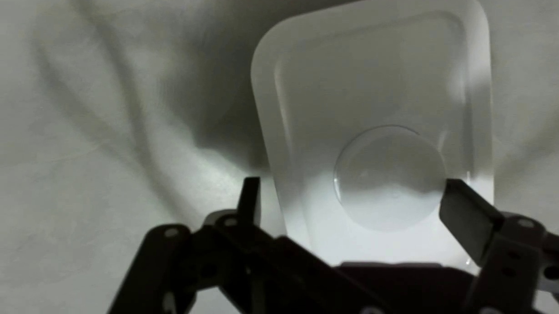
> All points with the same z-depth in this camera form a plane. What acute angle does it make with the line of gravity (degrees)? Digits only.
71
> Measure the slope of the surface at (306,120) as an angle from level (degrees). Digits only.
5
